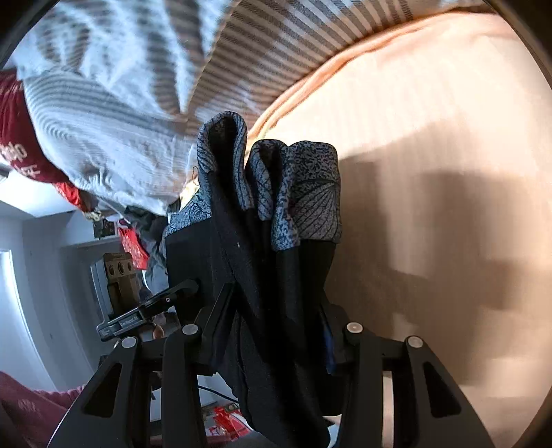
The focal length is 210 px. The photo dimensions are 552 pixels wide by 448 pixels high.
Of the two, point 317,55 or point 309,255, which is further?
point 317,55

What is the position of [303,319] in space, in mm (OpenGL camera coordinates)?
(14, -38, -87)

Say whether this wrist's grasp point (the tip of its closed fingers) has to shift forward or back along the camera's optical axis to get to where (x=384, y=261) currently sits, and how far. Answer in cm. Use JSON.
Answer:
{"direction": "forward", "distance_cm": 2.8}

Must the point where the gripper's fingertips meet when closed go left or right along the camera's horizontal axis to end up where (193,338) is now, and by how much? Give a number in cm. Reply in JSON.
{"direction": "left", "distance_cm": 3.0}

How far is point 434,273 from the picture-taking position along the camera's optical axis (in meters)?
0.120

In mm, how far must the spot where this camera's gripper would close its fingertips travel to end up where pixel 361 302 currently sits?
96

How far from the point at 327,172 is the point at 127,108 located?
0.360 m

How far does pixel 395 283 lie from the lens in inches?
5.83

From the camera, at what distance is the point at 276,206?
0.091 metres

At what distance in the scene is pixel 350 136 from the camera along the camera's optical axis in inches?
7.33

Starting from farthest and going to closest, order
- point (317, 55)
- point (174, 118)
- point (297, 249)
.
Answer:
point (174, 118) > point (317, 55) > point (297, 249)

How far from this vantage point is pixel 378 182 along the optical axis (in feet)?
0.525

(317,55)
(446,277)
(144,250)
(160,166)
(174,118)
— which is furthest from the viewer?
(144,250)

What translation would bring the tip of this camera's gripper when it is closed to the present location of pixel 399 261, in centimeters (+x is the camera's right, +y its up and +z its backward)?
(9.8, 1.4, -1.6)

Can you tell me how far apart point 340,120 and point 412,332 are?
0.212 meters

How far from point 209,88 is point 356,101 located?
17.3 centimetres

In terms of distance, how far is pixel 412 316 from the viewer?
5.23 inches

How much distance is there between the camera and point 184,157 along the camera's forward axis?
15.87 inches

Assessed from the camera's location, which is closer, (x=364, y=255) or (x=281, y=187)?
(x=281, y=187)

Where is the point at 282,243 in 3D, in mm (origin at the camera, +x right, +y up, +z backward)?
(4, -4, -87)

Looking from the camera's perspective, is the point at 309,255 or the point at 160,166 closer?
the point at 309,255

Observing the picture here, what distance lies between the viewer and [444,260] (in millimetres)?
113

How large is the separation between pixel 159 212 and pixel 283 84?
29.81 inches

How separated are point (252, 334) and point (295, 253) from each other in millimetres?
45

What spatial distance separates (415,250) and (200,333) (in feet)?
0.492

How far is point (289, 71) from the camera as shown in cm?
19.7

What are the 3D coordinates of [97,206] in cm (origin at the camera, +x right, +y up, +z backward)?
(-106.4, 15.6, -96.6)
